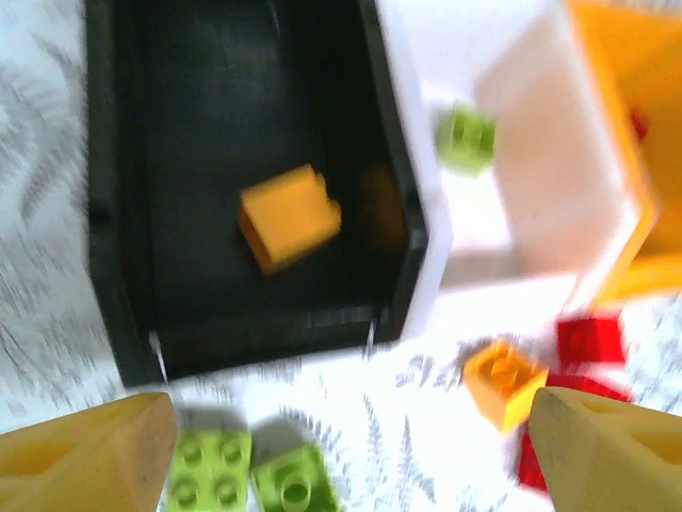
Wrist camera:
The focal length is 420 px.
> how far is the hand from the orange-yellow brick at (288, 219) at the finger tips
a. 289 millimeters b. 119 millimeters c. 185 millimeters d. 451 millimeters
b
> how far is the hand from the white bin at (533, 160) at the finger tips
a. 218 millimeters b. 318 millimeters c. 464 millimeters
a
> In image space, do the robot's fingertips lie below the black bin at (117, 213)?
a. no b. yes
b
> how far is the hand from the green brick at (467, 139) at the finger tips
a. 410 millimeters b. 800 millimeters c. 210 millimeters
c
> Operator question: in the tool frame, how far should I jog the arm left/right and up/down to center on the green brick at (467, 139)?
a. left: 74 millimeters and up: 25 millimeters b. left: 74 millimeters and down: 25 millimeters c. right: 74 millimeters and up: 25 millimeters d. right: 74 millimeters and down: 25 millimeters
c
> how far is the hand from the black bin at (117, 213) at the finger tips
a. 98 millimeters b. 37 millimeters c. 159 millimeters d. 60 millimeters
a
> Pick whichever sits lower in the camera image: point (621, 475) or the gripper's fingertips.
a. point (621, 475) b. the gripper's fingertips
a
